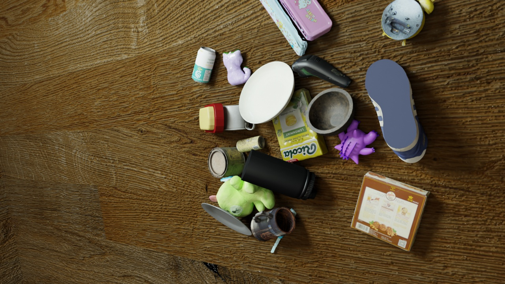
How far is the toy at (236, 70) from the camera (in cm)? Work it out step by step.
Edge pixels: (233, 51), (241, 84)
Real size across the line of sight ≈ 9.7 cm
Size in the image = √((241 − 233)² + (84 − 51)²) = 34 px
Focal length ≈ 360 px
Distance from the camera = focal length × real size / size in the image = 360 × 9.7 / 34 = 102.7 cm
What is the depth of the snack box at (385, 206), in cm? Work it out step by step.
Edge pixels: (357, 199), (420, 220)
Real size across the line of sight ≈ 15.8 cm
Size in the image = √((420 − 357)² + (220 − 199)²) = 66 px
Distance from the camera = focal length × real size / size in the image = 360 × 15.8 / 66 = 86.2 cm
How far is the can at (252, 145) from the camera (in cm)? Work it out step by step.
Edge pixels: (236, 147), (265, 141)
Real size across the line of sight ≈ 8.7 cm
Size in the image = √((265 − 236)² + (147 − 141)²) = 30 px
Distance from the camera = focal length × real size / size in the image = 360 × 8.7 / 30 = 104.4 cm
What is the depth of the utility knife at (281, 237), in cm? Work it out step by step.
Edge pixels: (294, 209), (273, 253)
Real size across the line of sight ≈ 14.2 cm
Size in the image = √((294 − 273)² + (253 − 209)²) = 49 px
Distance from the camera = focal length × real size / size in the image = 360 × 14.2 / 49 = 104.3 cm
